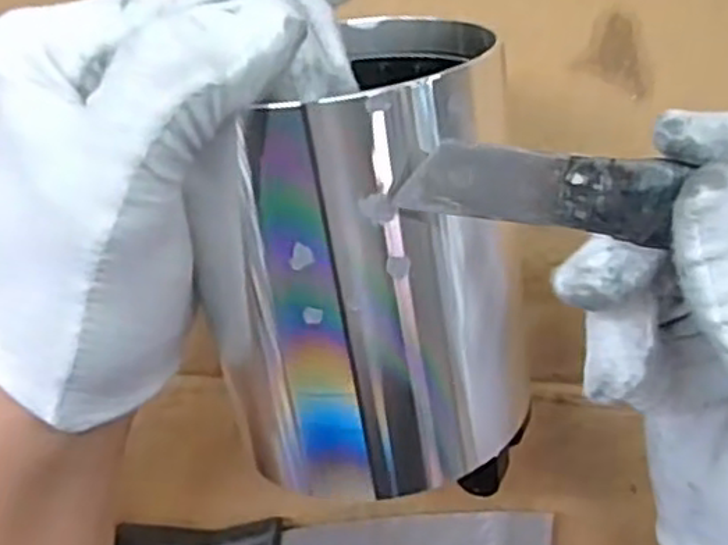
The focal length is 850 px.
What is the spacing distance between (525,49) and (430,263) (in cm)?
11.6

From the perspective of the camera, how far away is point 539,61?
0.30 metres

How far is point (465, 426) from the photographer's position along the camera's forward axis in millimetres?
240

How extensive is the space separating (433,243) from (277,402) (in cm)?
6.1

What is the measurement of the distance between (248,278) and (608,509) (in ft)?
0.53

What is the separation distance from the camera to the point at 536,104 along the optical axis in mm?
300

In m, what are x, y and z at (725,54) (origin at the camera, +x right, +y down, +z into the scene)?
(0.130, -0.079, 0.290)

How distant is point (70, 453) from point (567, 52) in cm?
20.3

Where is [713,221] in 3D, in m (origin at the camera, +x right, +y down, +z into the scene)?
(0.072, -0.010, 0.167)

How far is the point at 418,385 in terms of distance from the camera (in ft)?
0.77

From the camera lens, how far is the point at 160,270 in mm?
199

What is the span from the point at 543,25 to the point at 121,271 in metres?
0.18

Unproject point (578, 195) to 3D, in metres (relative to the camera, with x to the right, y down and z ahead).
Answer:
(0.047, -0.017, 0.183)

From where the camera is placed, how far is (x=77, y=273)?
0.609 feet

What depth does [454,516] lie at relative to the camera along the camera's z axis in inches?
11.57

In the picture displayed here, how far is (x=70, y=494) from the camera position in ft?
0.79

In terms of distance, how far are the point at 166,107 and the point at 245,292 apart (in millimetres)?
63

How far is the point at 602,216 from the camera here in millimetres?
184
